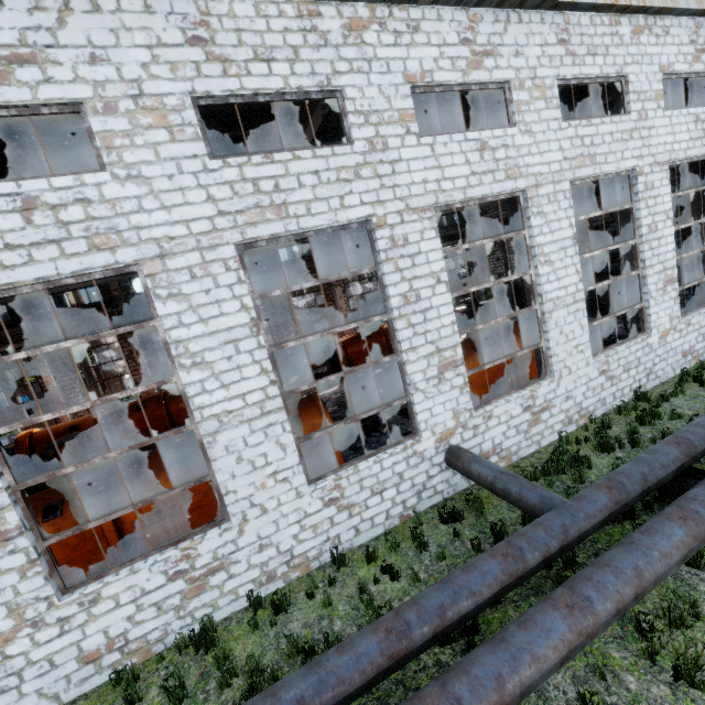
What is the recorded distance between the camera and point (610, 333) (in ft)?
56.0

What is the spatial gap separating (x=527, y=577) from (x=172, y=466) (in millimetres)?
8428

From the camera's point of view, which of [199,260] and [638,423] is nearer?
[199,260]

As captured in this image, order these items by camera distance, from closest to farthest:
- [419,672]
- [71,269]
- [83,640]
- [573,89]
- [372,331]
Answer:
[419,672], [71,269], [83,640], [573,89], [372,331]

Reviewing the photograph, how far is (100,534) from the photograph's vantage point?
28.2 feet

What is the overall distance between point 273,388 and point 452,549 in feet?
16.2

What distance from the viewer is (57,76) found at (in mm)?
5398

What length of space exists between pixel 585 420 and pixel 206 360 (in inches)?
420

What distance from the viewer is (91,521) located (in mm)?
6191

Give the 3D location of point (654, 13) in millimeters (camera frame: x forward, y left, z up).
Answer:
(10203, -8752, 9805)

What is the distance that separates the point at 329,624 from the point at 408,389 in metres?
4.80

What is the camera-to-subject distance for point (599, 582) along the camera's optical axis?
14.8 feet

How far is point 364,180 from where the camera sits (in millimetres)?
7367

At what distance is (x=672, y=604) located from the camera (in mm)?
4945

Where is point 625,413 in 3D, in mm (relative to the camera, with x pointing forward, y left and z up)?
(10359, -8012, -1797)

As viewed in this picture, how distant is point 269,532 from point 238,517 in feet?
2.45

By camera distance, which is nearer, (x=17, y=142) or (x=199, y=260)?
(x=199, y=260)

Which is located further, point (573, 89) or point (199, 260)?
point (573, 89)

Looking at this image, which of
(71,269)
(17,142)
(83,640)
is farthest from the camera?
(17,142)

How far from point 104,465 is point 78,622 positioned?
366 inches

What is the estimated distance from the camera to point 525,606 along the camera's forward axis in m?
5.74

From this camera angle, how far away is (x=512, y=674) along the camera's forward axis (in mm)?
3848

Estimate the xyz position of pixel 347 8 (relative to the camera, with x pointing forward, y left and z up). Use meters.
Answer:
(6.95, 0.10, 6.79)
